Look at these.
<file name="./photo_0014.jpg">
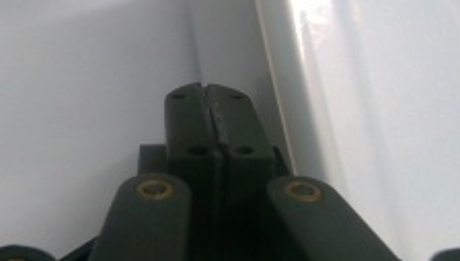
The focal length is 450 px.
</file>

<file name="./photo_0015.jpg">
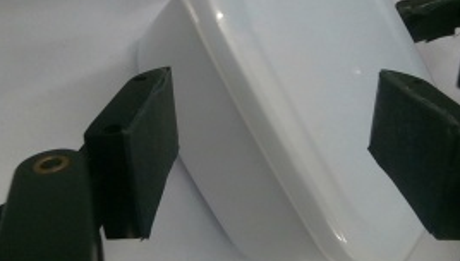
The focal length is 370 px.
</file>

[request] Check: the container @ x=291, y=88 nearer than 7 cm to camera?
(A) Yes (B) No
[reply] B
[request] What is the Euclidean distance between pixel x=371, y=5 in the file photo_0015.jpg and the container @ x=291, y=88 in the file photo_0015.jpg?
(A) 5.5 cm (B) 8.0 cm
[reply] B
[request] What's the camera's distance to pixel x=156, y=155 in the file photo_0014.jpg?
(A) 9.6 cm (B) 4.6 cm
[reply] A
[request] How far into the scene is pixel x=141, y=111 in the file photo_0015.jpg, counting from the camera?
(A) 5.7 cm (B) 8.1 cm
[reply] B
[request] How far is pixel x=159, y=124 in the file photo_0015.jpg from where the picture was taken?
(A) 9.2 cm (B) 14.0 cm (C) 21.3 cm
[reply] A
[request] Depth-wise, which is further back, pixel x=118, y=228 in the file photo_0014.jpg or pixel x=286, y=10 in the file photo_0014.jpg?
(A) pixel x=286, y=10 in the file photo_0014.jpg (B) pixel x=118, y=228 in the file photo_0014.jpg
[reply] A
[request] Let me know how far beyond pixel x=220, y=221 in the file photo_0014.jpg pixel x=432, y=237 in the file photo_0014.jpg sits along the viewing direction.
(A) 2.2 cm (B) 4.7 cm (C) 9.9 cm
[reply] C
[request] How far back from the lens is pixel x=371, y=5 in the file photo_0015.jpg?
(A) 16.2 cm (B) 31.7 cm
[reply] A
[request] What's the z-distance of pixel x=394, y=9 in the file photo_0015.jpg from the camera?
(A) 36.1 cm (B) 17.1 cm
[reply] B
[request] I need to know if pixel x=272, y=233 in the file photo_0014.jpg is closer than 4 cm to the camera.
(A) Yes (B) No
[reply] B
